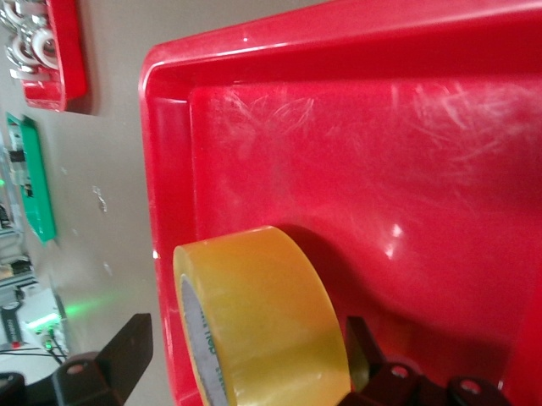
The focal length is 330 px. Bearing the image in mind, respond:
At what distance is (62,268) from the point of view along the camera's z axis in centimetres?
90.8

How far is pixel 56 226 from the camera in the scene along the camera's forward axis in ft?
2.743

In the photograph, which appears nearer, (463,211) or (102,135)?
(463,211)

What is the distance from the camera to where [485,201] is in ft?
0.371

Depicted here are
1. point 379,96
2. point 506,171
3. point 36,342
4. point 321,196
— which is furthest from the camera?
point 36,342

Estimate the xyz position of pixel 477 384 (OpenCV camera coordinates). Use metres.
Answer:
(0.060, 0.053, 0.095)

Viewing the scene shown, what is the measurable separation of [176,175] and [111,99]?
183mm

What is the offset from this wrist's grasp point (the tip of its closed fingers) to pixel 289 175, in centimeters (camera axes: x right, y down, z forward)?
(2.0, -7.6, 1.7)

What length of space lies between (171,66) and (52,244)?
0.978 meters

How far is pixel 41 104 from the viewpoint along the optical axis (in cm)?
53.4

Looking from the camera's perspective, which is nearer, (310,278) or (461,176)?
(461,176)

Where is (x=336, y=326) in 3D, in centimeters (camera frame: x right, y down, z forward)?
(2.6, 5.0, 13.5)

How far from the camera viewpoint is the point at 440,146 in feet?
0.393

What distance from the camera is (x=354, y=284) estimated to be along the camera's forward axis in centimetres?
16.3

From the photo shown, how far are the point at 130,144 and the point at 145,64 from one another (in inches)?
5.94

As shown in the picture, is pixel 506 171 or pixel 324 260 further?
pixel 324 260

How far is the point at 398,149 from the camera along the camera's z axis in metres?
0.132

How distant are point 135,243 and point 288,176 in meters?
0.289

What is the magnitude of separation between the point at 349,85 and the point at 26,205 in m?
1.087

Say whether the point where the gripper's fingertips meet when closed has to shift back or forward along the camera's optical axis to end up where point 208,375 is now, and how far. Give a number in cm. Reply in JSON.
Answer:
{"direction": "forward", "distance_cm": 2.1}

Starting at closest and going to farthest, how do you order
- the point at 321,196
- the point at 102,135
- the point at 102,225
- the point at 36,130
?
the point at 321,196 → the point at 102,135 → the point at 102,225 → the point at 36,130

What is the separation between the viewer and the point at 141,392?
523 millimetres

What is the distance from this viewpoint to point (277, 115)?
7.01 inches

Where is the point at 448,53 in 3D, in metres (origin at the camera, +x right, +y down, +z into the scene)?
(0.052, -0.045, 0.097)

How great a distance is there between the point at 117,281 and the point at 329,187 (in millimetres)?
448

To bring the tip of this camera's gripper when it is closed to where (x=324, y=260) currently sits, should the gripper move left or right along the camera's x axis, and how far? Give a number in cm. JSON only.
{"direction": "right", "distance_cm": 3.8}

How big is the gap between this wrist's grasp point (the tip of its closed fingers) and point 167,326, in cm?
15.8
